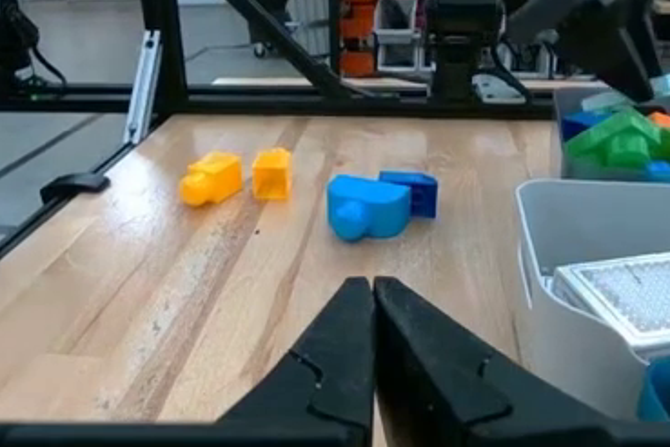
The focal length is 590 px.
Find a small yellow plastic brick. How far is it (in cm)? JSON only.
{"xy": [211, 184], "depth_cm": 52.2}
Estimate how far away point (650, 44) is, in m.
0.424
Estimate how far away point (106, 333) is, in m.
0.369
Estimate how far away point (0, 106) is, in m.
0.832
